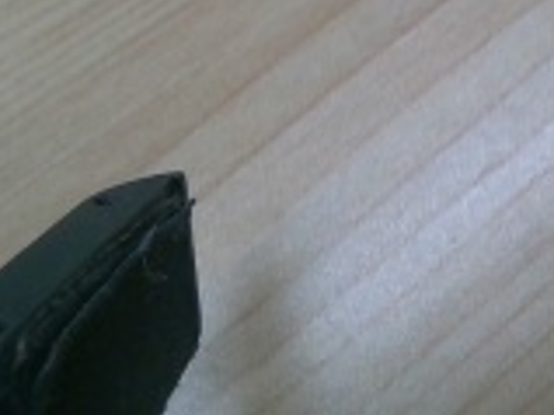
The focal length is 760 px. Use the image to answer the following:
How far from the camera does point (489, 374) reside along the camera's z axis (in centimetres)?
11.2

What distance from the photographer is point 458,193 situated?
0.12m

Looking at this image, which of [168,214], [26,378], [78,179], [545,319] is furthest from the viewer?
[78,179]

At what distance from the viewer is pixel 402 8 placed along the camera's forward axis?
0.13 meters

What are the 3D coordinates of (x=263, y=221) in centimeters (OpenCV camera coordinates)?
(-0.2, 0.2, 12.5)

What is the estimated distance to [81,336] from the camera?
0.07 meters

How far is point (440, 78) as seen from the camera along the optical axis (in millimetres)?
125

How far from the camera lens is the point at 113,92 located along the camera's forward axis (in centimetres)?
13.6

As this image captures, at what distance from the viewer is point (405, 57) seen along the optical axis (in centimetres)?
12.7

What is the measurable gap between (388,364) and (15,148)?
0.236 ft

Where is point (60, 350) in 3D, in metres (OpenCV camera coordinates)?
(-0.017, 0.012, 0.068)

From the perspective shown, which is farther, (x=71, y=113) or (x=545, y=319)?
(x=71, y=113)

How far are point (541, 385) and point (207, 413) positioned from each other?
5.1cm

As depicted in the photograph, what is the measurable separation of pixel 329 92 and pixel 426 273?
3.5 centimetres

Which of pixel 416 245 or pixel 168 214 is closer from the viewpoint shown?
pixel 168 214

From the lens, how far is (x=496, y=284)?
0.378 ft

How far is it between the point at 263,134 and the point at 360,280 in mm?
30

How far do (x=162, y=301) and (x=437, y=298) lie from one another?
0.155ft

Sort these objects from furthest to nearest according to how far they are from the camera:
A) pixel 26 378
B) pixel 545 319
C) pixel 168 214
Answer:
pixel 545 319 > pixel 168 214 > pixel 26 378

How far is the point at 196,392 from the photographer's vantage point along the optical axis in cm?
12.1

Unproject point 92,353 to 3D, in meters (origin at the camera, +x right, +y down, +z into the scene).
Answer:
(-0.016, 0.013, 0.074)

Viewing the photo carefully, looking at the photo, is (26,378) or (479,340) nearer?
(26,378)
